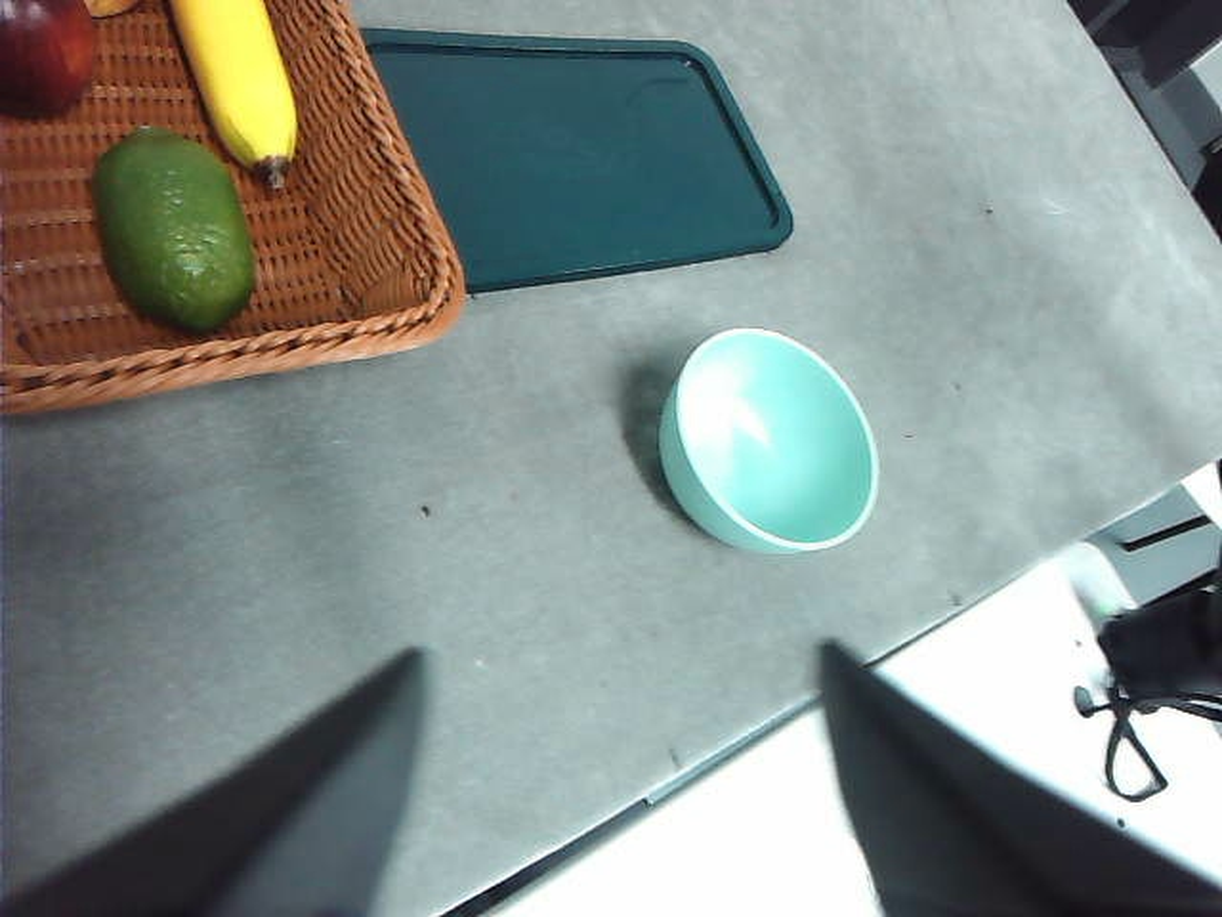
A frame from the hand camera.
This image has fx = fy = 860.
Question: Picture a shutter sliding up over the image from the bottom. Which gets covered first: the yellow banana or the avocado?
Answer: the avocado

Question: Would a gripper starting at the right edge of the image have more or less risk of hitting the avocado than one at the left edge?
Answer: less

